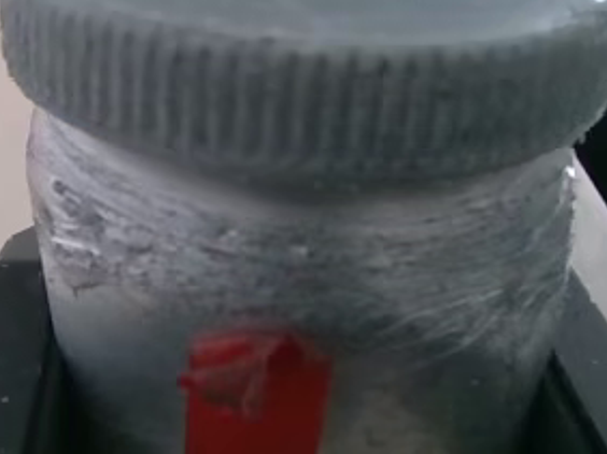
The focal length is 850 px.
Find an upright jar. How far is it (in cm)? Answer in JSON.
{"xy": [298, 358], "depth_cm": 5.8}
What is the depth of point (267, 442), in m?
0.061
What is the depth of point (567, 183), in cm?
6.2
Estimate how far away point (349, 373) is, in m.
0.059
